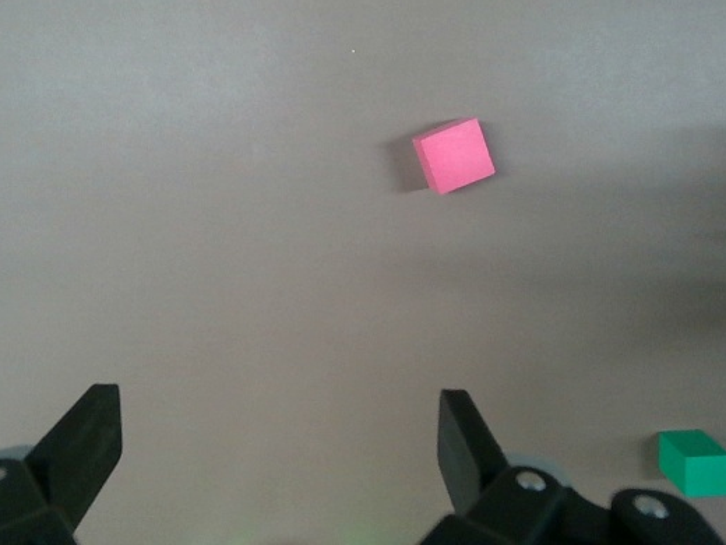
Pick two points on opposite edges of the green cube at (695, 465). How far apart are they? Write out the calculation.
Physical span ≈ 7.1 cm
Edge pixels: (695, 431), (695, 496)
Span in pixels = 496 − 431 = 65 px
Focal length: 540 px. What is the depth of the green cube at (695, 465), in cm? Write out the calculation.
Distance from the camera = focal length × physical span / span in pixels = 540 × 7.1 / 65 = 59.0 cm
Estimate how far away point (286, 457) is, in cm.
66.7
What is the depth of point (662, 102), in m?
0.578
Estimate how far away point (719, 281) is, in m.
0.609
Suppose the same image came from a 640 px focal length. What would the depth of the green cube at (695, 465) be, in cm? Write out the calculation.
Distance from the camera = focal length × physical span / span in pixels = 640 × 7.1 / 65 = 69.9 cm
